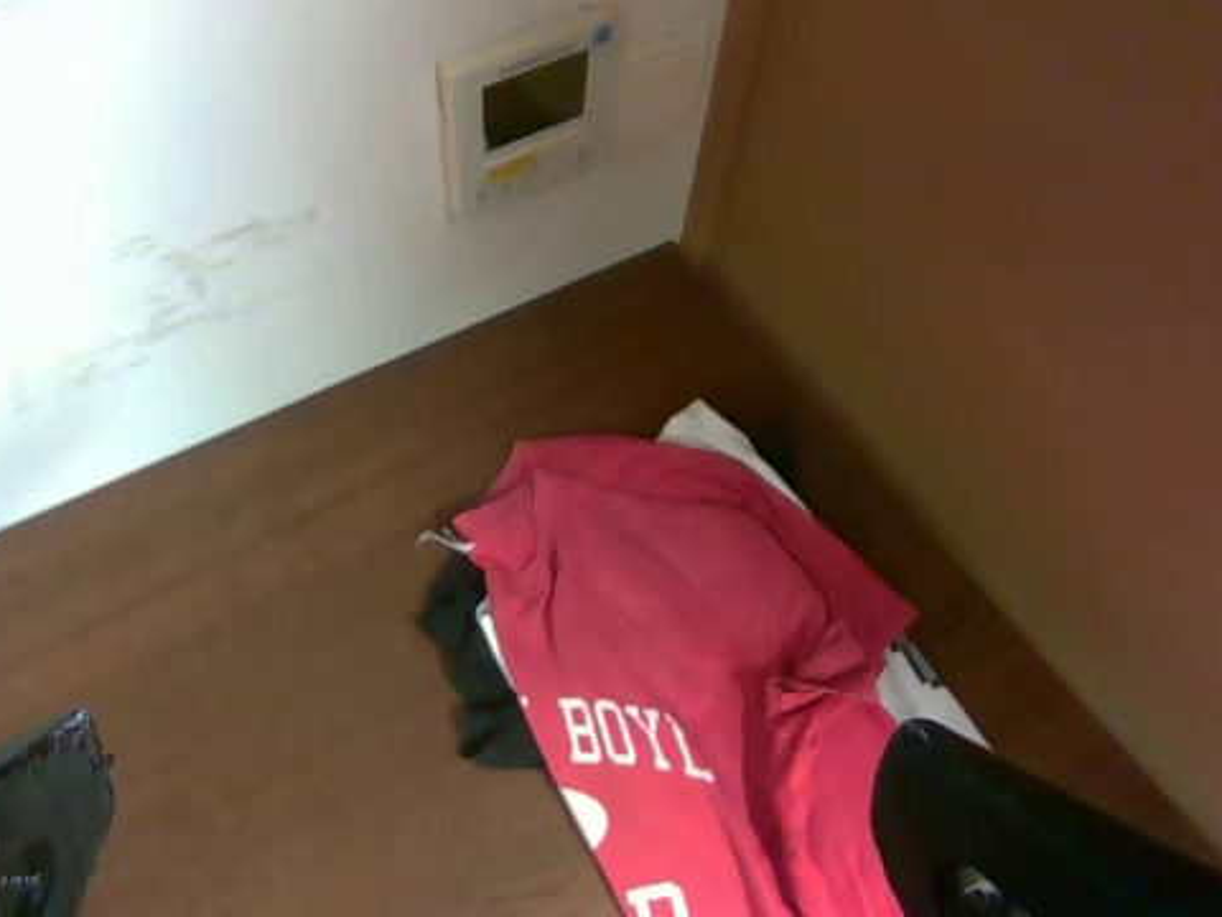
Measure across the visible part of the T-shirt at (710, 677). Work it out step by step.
Actual size ≈ 23.7 cm
Edges: (512, 677), (874, 677)
Size in pixels = 874 - 512 = 362 px
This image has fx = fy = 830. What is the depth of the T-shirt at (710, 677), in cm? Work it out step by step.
Distance = focal length × actual size / size in pixels = 830 × 23.7 / 362 = 54.3 cm
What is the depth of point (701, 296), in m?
0.756
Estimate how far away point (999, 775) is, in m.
0.075
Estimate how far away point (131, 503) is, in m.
0.654
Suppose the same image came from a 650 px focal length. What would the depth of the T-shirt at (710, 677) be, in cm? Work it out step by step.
Distance = focal length × actual size / size in pixels = 650 × 23.7 / 362 = 42.6 cm
